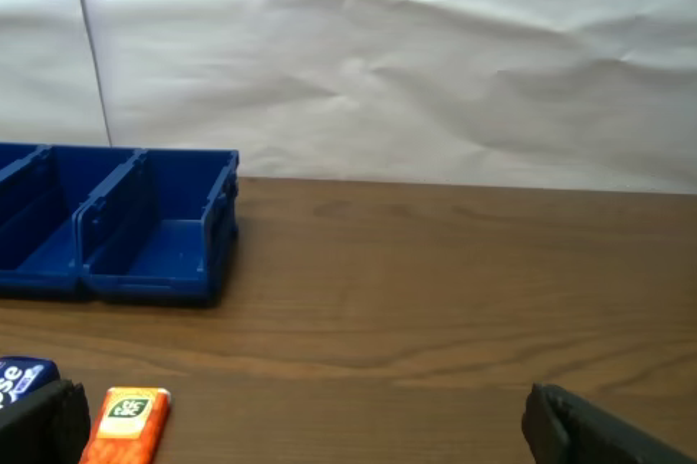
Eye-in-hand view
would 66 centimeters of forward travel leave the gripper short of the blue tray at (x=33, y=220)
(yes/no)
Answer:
No.
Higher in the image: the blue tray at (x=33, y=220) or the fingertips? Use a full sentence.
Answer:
In the image, the blue tray at (x=33, y=220) appears higher than the fingertips.
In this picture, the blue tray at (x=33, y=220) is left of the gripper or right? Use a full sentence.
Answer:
To reach the blue tray at (x=33, y=220), the hand has to go left.
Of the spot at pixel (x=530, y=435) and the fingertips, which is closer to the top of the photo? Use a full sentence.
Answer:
The fingertips are closer to the top edge than the spot at pixel (x=530, y=435).
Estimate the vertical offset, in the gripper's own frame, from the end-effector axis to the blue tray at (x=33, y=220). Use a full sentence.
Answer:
The gripper's vertical error to the blue tray at (x=33, y=220), expressed in its own frame, is 11.9 centimeters down.
